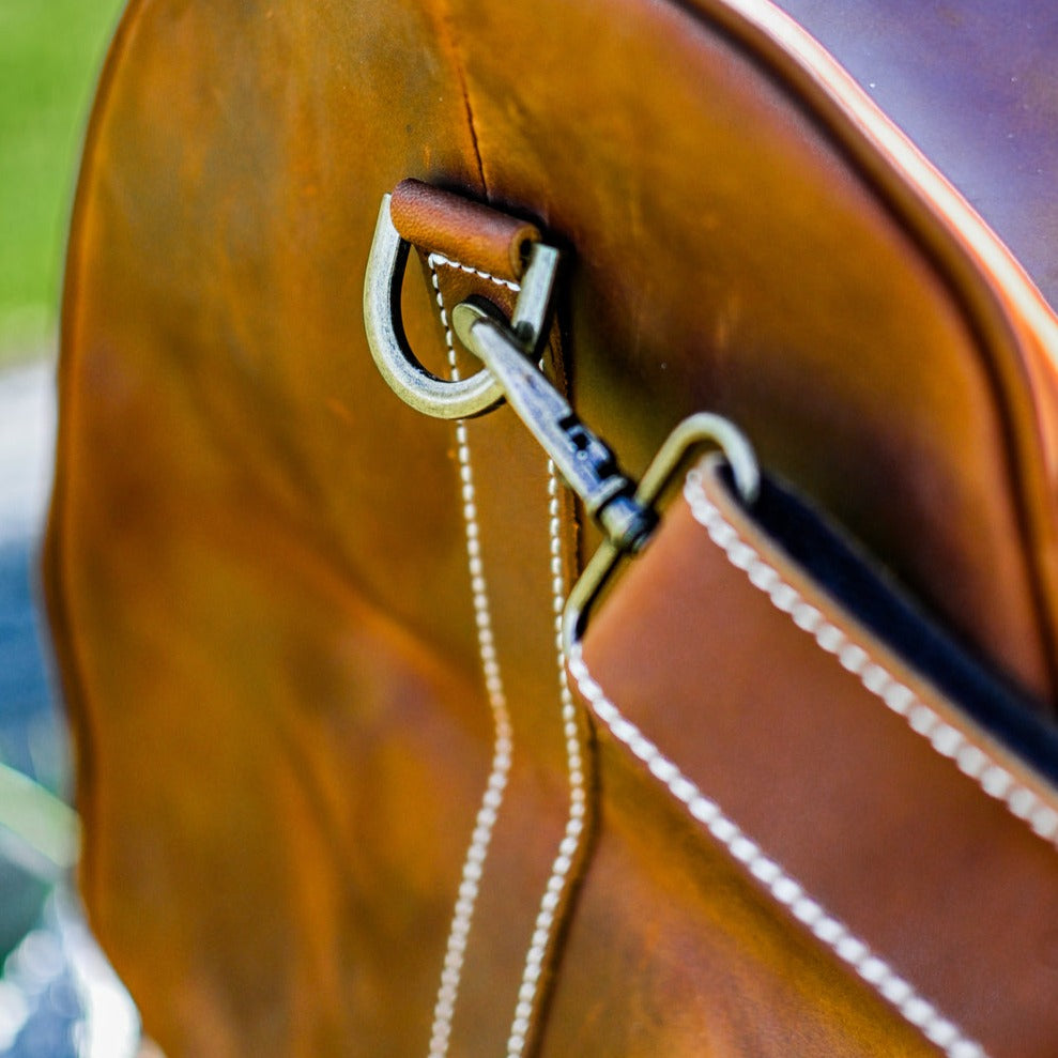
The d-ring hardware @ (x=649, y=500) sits 13.2 inches from the camera.
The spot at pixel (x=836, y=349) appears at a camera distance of 12.9 inches.
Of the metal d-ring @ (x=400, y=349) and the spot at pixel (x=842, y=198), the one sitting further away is the metal d-ring @ (x=400, y=349).
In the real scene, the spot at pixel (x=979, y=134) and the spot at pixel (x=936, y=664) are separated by 4.5 inches, point to point.
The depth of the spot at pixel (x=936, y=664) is 12.3 inches.
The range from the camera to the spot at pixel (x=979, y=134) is 14.7 inches.
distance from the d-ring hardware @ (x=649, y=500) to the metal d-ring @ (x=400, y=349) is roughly 2.5 inches
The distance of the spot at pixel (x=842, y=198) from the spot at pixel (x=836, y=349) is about 1.0 inches.
